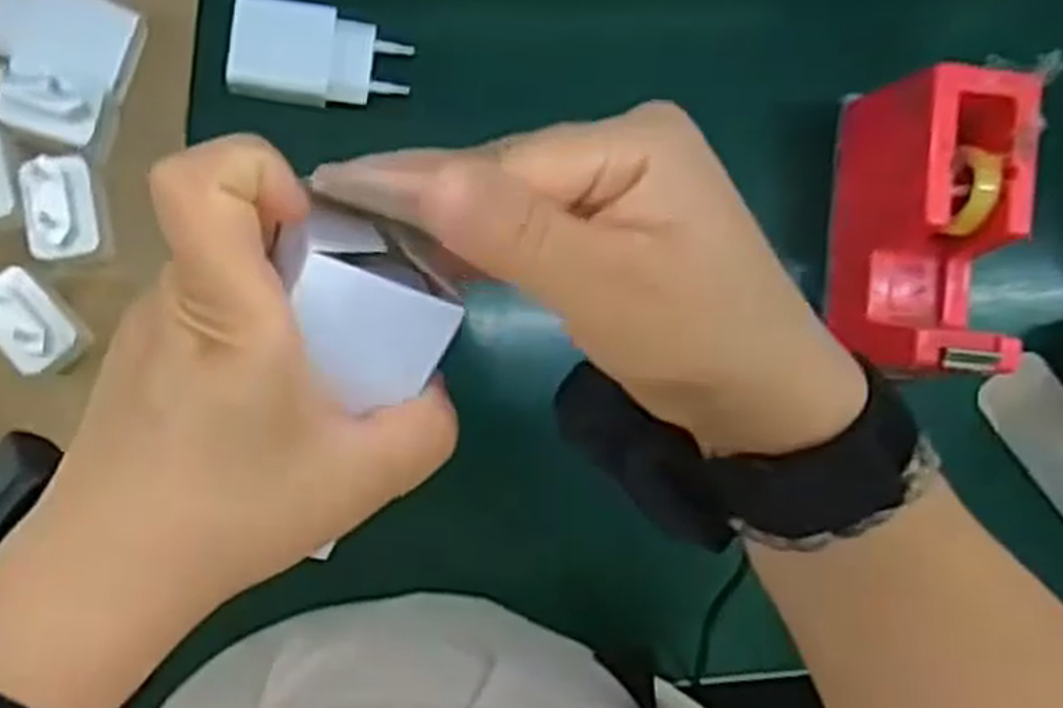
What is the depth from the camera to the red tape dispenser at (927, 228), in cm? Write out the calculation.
Opposite edges: (946, 62), (915, 377)
Physical span parallel to the image plane ≈ 14.2 cm
Span in pixels = √((946 - 915)² + (377 - 62)²) = 317 px
Focal length ≈ 1040 px
Distance from the camera = focal length · physical span / span in pixels = 1040 · 14.2 / 317 = 46.6 cm
